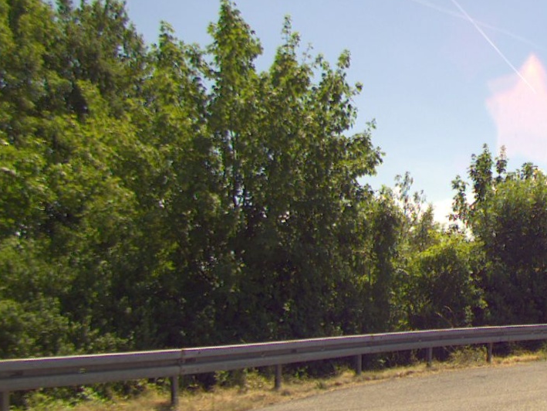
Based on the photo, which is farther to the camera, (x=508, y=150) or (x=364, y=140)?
(x=508, y=150)

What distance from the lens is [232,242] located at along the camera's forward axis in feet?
47.2

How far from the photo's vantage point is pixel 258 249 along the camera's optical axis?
46.1 ft

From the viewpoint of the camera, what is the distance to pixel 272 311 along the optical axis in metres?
14.7

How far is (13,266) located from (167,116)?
3.96 metres

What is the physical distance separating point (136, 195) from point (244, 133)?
7.45 feet

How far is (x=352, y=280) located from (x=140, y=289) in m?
4.84

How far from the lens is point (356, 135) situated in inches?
591

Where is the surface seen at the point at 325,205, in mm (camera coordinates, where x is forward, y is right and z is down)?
(14583, 979, -22)

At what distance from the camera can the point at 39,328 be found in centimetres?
1180

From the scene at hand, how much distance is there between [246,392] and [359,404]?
179 centimetres

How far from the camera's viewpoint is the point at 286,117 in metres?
15.5

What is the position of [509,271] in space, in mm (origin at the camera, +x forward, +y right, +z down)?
(19487, 6177, 1618)

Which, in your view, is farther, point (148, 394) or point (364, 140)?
point (364, 140)

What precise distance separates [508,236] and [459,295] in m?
2.81

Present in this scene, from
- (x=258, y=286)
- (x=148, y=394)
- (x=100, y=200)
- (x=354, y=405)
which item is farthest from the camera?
(x=100, y=200)

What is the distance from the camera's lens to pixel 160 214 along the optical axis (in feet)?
44.4

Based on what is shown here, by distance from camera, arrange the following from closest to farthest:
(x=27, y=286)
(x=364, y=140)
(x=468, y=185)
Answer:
(x=27, y=286), (x=364, y=140), (x=468, y=185)

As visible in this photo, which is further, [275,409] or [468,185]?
[468,185]

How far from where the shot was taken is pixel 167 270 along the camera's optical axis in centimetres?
1628

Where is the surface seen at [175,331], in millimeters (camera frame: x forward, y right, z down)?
(13899, -1658, 2111)

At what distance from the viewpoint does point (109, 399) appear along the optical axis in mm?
9846

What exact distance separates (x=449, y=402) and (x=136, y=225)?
6589 millimetres
